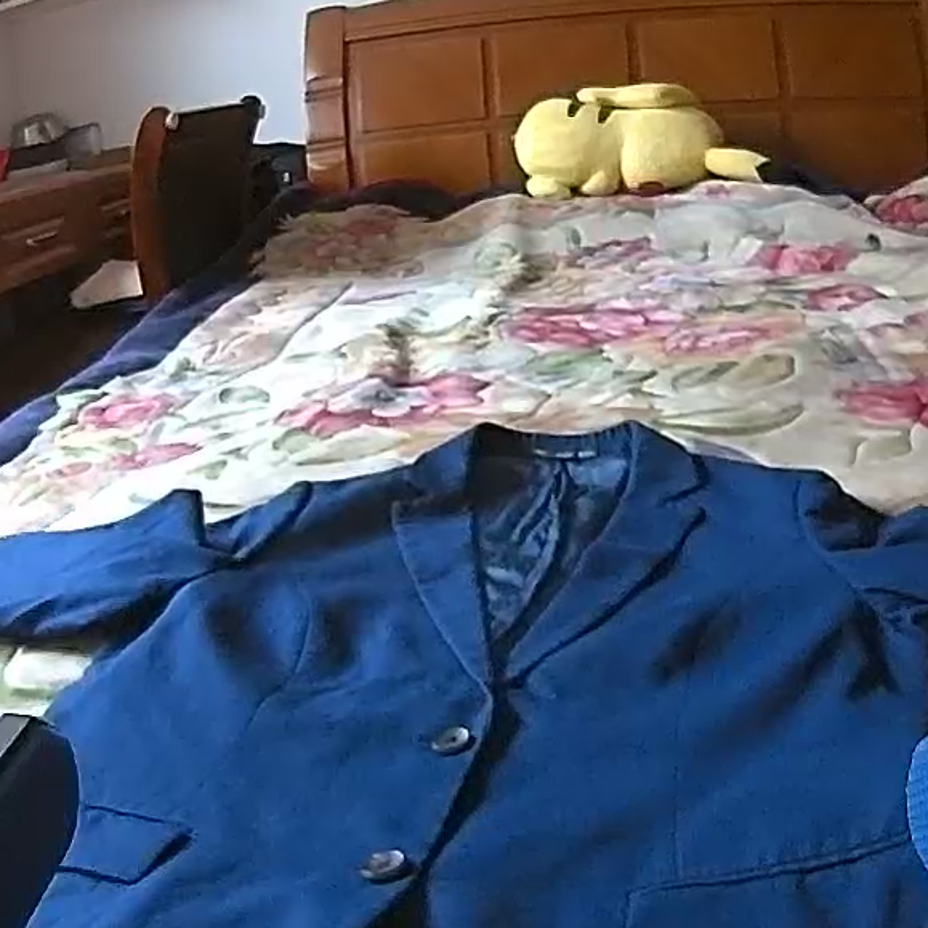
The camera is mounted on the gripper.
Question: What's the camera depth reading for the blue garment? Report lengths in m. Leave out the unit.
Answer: 0.32

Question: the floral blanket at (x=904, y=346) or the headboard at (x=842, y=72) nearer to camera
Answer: floral blanket

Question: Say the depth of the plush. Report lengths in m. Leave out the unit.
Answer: 1.68

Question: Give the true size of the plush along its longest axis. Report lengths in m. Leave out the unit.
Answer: 0.37

